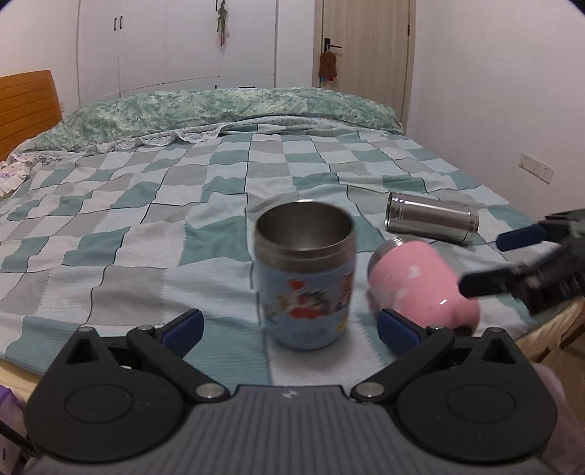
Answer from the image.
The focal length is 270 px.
[request] Reading the photo right to left like a line of Arabic text, do you come to the steel flask after or before the photo's centre?
[reply] before
[request] If the steel flask were moved halfway toward the blue cartoon cup at 305,281, would it then be left of the blue cartoon cup at 305,281 in the camera's view?
[reply] no
[request] If the steel flask were moved to exactly where the blue cartoon cup at 305,281 is, would it look smaller in the photo?
[reply] no
[request] If someone pokes the left side of the blue cartoon cup at 305,281 from the camera's perspective, does it slide closer or farther with respect to the pink cup at 421,283?
[reply] closer
[request] Is it true that the pink cup at 421,283 is anywhere but the right half of the image?
[reply] no
[request] Advising a photographer using on-camera flash on two matching objects: which risks being overexposed, the steel flask or the blue cartoon cup at 305,281?
[reply] the blue cartoon cup
